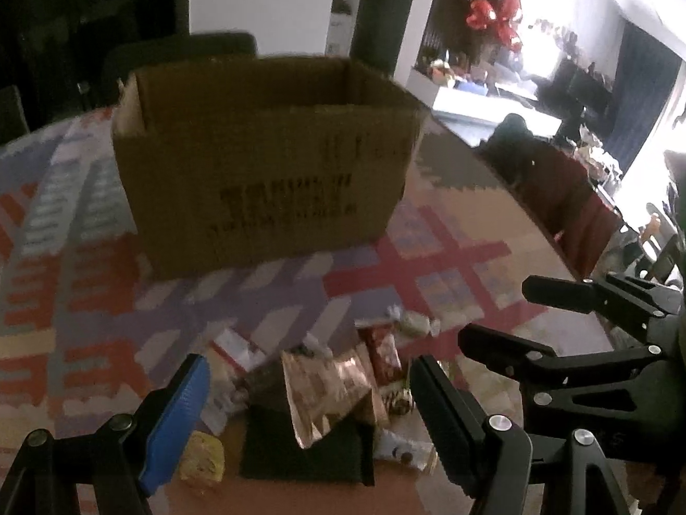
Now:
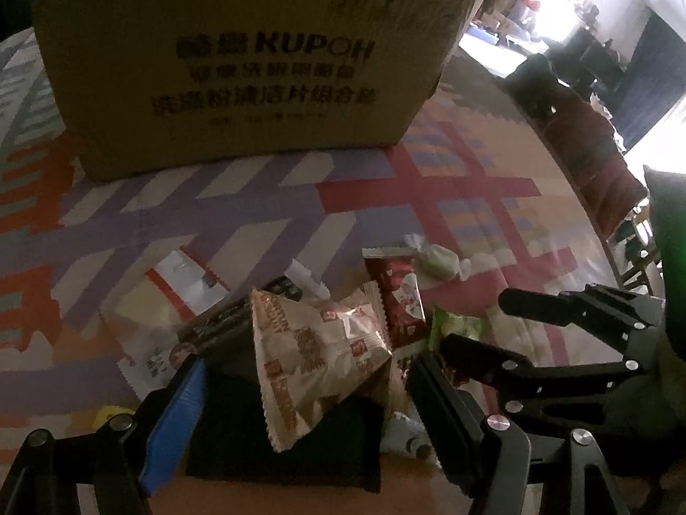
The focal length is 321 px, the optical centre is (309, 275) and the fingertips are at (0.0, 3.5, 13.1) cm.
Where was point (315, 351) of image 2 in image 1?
[321, 386]
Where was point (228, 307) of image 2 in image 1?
[267, 365]
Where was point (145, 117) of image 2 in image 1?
[198, 238]
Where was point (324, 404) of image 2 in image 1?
[330, 418]
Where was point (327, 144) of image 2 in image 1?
[326, 246]
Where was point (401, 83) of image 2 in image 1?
[375, 196]
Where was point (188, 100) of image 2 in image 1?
[228, 228]
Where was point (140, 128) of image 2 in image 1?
[195, 245]
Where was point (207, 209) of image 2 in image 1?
[245, 300]
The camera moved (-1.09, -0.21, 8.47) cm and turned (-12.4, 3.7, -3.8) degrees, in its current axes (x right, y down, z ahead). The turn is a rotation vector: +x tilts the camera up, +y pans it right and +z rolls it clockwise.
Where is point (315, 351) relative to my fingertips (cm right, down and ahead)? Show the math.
In image 1: (321, 386)
Lens distortion: too large to triangulate
Depth by eye: about 11.9 cm
Right of the camera = (x - centre x) * depth / focal length = (315 - 309) * 11.9 / 321 = 0.2 cm
Down from the camera = (y - centre y) * depth / focal length = (351 - 275) * 11.9 / 321 = 2.8 cm
From the fingertips = (right, down, depth) - fingertips = (0.2, 2.8, 11.9) - (0.0, 3.5, 13.1) = (0.2, -0.7, -1.2) cm
Would closing now pinch that exact spot? yes
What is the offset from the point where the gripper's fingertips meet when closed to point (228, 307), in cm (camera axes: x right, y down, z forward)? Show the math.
In image 1: (267, 365)
Lens distortion: too large to triangulate
Depth by eye: about 15.3 cm
Right of the camera: about -4.0 cm
Down from the camera: about 1.6 cm
From the fingertips = (right, down, depth) - fingertips = (-4.0, 1.6, 15.3) - (0.0, 3.5, 13.1) = (-4.0, -1.9, 2.2) cm
Would closing now pinch that exact spot? no
